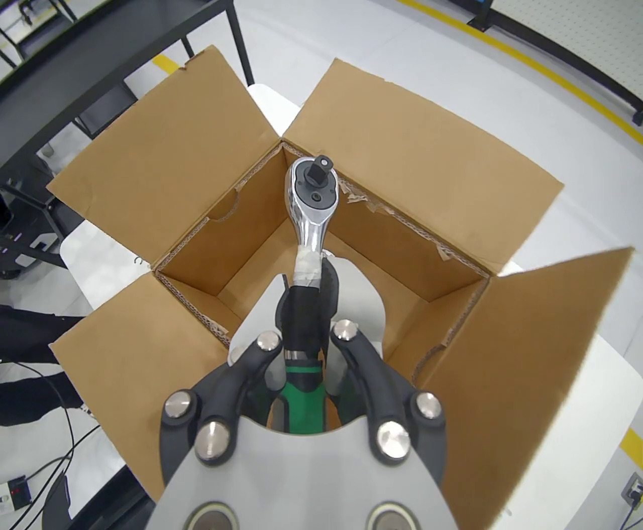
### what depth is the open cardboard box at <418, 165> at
about 27.1 centimeters

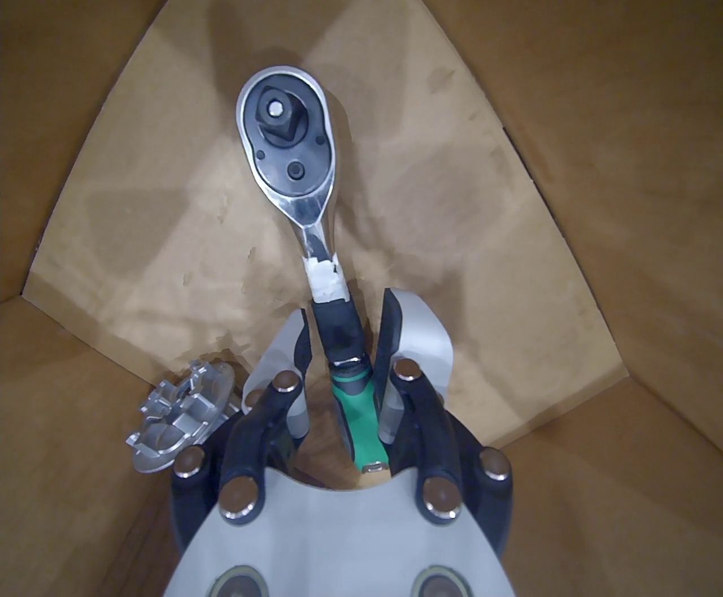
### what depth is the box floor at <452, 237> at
about 12.7 centimeters

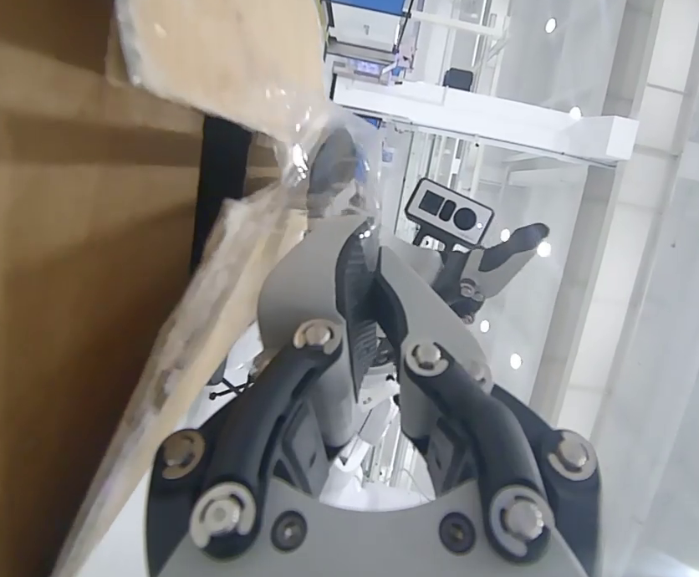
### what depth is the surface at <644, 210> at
about 674.7 centimeters

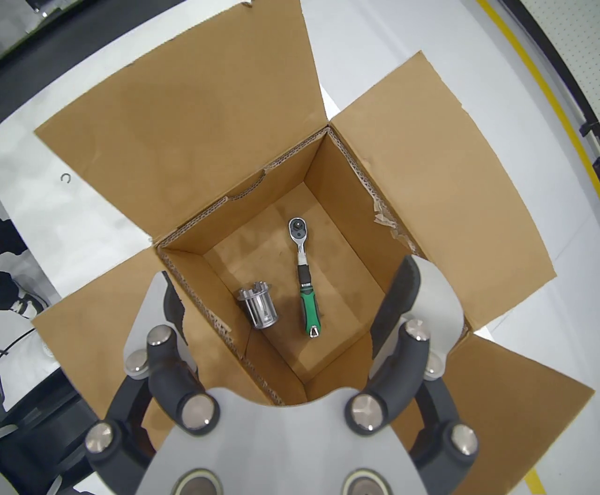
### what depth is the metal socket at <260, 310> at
about 34.5 centimeters

